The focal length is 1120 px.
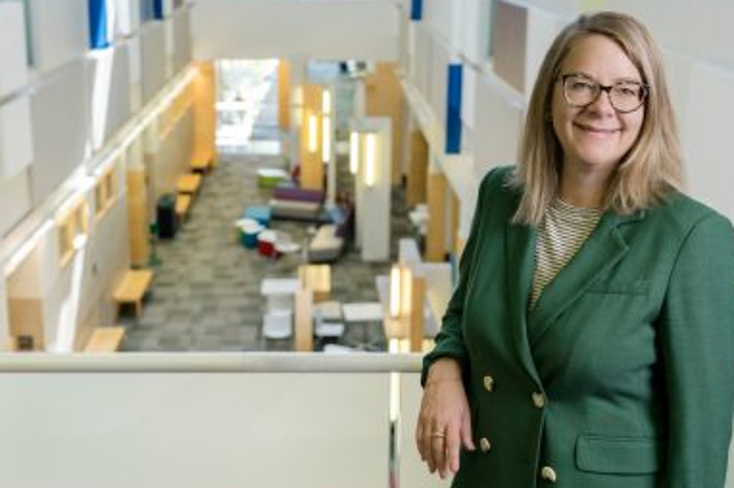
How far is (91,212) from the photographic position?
45.0 ft

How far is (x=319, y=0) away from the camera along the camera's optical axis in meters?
23.0

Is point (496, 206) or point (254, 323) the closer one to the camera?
point (496, 206)

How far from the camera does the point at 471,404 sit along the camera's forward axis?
2.04m

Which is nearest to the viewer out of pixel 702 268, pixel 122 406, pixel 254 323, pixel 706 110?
pixel 702 268

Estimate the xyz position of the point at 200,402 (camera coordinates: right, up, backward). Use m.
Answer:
(-0.40, -0.38, -2.70)

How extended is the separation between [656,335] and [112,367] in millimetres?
1391

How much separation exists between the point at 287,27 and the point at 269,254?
20.1 feet

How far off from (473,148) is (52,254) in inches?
180

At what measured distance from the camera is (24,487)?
2.71 metres

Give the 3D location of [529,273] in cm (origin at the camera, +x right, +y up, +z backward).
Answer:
(27, -5, -190)

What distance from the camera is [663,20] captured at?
611cm

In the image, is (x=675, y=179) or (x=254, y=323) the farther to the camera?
(x=254, y=323)

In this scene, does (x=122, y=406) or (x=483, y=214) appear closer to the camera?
(x=483, y=214)

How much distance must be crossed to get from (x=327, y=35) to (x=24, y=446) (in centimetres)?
2105

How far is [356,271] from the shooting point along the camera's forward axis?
18498 millimetres

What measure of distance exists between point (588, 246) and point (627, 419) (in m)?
0.29

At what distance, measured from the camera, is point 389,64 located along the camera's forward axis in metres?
26.0

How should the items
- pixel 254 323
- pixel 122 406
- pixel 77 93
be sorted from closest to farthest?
pixel 122 406 < pixel 77 93 < pixel 254 323

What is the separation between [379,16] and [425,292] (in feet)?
37.9

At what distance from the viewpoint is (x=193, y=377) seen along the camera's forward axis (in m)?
2.68

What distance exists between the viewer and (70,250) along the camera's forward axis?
12412 mm

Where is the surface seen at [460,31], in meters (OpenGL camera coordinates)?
(1.11, 2.54, -13.63)
